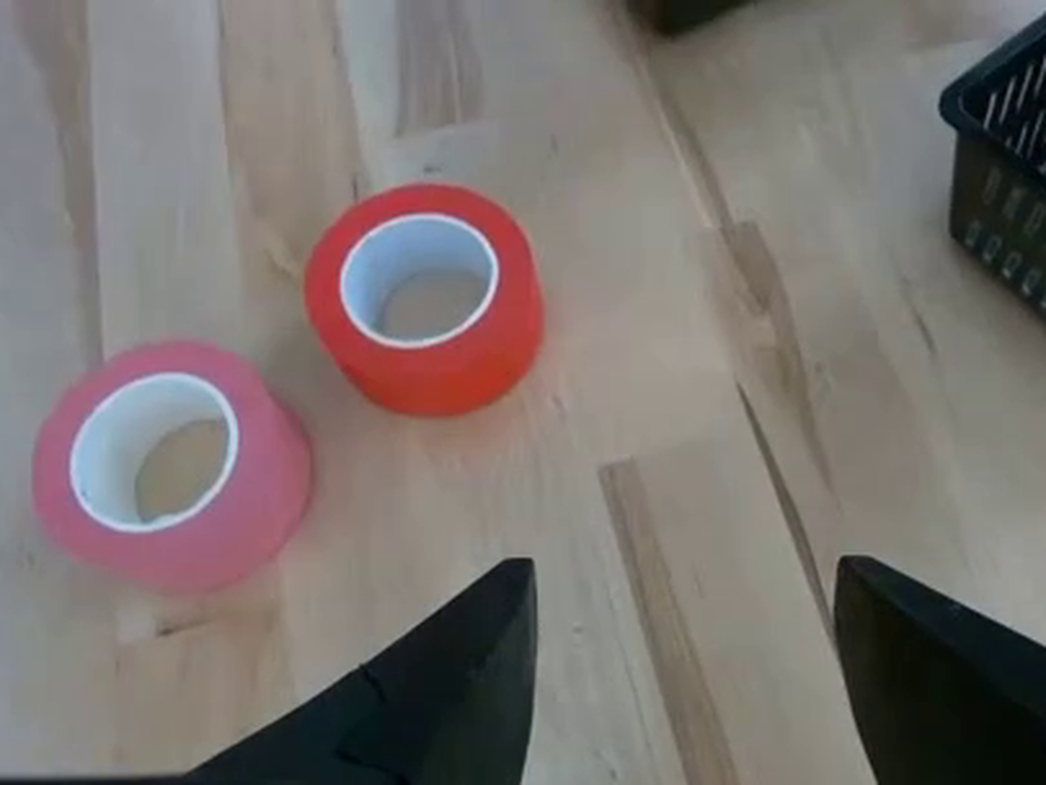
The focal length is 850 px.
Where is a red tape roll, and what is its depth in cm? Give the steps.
Position in the image: (427, 228)
Edges: (377, 198), (480, 403)
Size in pixels = √((480 - 377)² + (403 - 198)²) = 229 px
Physical size ≈ 6.4 cm
Depth = focal length · physical size / size in pixels = 850 · 6.4 / 229 = 23.8 cm
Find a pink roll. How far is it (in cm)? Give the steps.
Position in the image: (169, 386)
Edges: (54, 412), (299, 517)
Size in pixels = √((299 - 54)² + (517 - 412)²) = 267 px
Physical size ≈ 6.6 cm
Depth = focal length · physical size / size in pixels = 850 · 6.6 / 267 = 21.0 cm
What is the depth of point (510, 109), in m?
0.273
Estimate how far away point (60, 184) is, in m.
0.271
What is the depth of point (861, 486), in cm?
22.2
